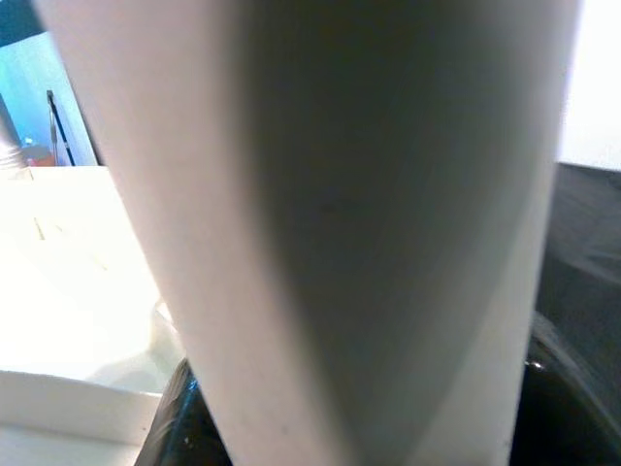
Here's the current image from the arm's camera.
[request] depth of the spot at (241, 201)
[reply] From where the picture was taken, the spot at (241, 201) is about 4.6 centimeters away.
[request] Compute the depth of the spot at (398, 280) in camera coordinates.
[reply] Measured from the camera, the spot at (398, 280) is 4.9 centimeters away.
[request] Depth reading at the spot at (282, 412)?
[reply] The spot at (282, 412) appears at a camera distance of 5.8 centimeters.
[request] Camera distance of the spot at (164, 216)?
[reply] The picture puts the spot at (164, 216) at a depth of 5.1 centimeters.
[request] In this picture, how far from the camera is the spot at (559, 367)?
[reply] The spot at (559, 367) sits 6.2 centimeters from the camera.
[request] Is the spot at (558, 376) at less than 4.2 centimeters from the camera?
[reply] no
